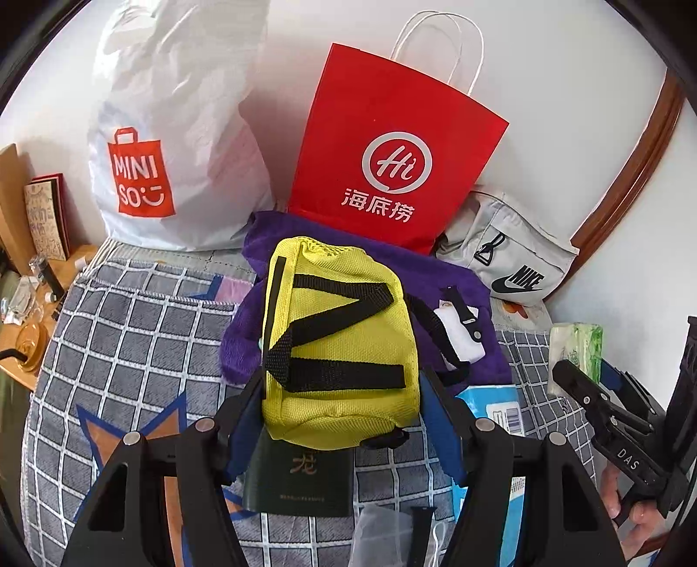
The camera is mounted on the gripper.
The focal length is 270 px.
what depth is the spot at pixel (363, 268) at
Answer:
The range from the camera to the spot at pixel (363, 268) is 12.7 cm.
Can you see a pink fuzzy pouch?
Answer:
no
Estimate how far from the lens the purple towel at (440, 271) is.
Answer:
The estimated depth of the purple towel at (440, 271) from the camera is 40.0 cm.
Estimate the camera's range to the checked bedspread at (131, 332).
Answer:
The depth of the checked bedspread at (131, 332) is 21.9 cm.
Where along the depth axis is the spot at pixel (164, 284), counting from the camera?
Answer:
The camera's distance to the spot at pixel (164, 284) comes out to 26.2 cm.
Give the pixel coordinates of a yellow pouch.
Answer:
(340, 345)
